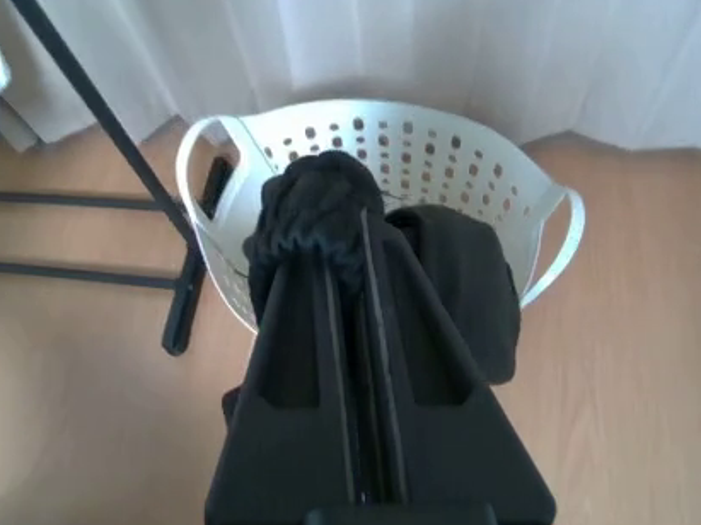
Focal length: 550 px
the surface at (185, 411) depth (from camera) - 90.3cm
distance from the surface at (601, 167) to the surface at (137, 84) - 87.8cm
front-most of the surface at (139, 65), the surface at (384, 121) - the surface at (384, 121)
